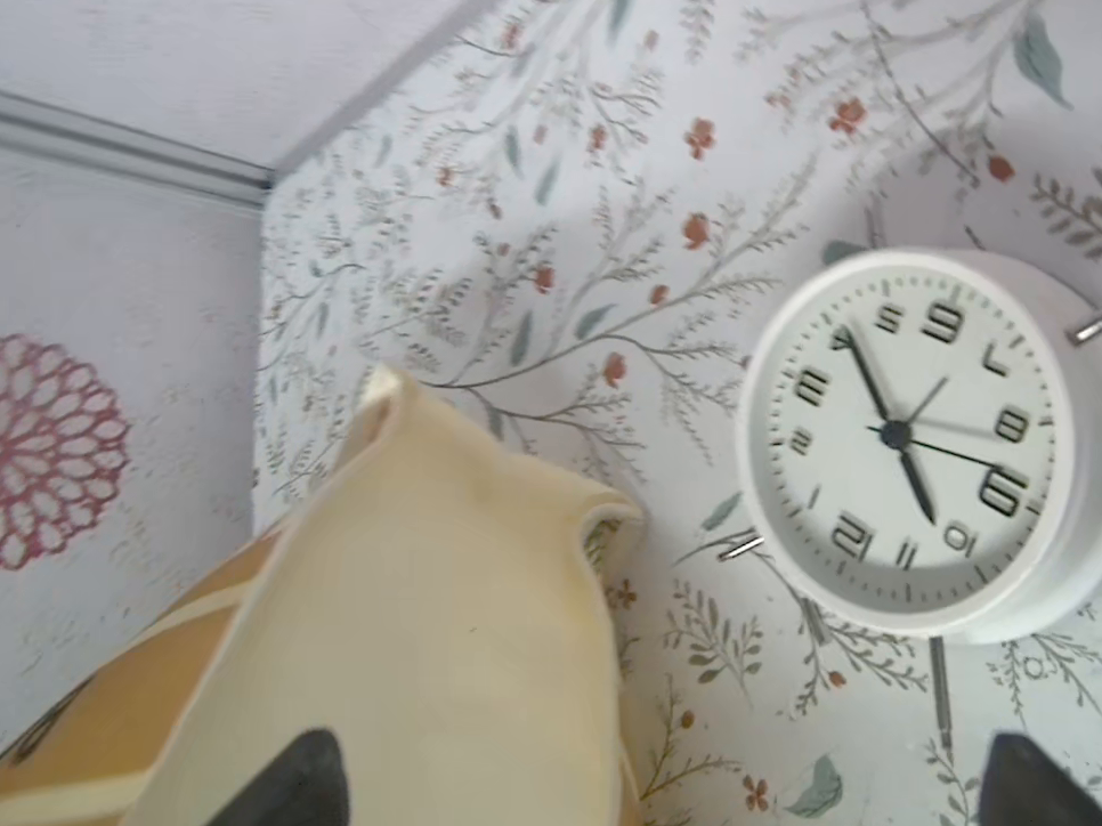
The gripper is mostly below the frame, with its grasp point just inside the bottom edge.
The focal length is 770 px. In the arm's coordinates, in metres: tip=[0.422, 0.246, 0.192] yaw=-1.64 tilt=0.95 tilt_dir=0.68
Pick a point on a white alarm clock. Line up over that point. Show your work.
White alarm clock: at (942, 438)
Going straight down, the gripper lands at: (1094, 623)
Error right in the image ≈ -0.022 m
Error up in the image ≈ 0.049 m
Image right, in the arm's axes = (cos(yaw), sin(yaw)) = (cos(-1.64), sin(-1.64)) = (-0.069, -0.998)
Image up, in the arm's axes = (-sin(yaw), cos(yaw)) = (0.998, -0.069)
Move = error right × image right + error up × image up = -0.022 × (-0.069, -0.998) + 0.049 × (0.998, -0.069) = (0.050, 0.019) m
Target = tip + move = (0.422, 0.246) + (0.050, 0.019) = (0.472, 0.265) m
Distance to move = √(0.050² + 0.019²) = 0.053 m
Lined up before the move (within 0.02 m)? 0.053 ≥ 0.02, so no
